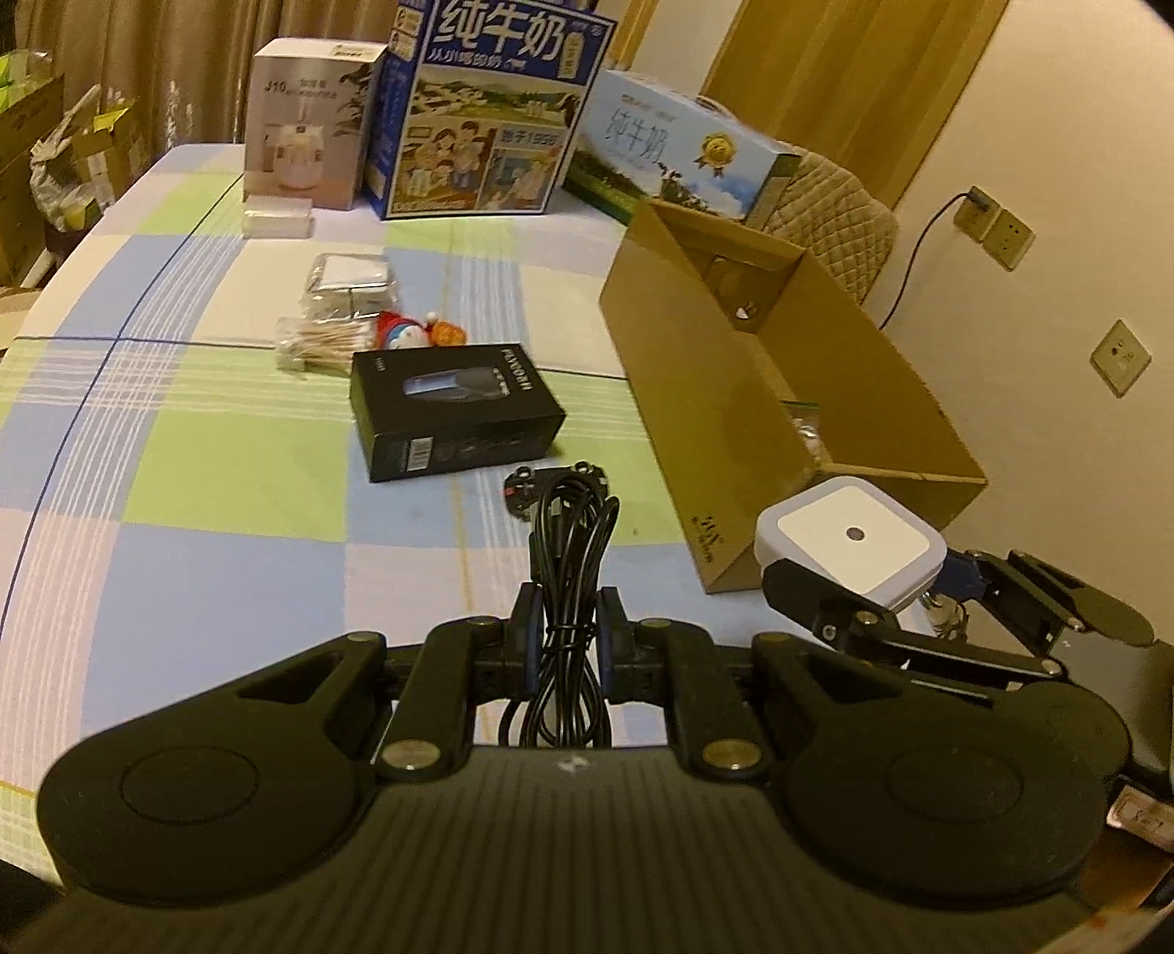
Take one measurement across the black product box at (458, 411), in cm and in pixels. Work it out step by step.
True span ≈ 8.5 cm
Opposite edges: (449, 346), (467, 470)
Span in the image = sqrt((467 - 449)^2 + (470 - 346)^2) = 125 px
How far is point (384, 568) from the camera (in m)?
0.288
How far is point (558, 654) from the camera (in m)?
0.133
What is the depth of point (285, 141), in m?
0.438
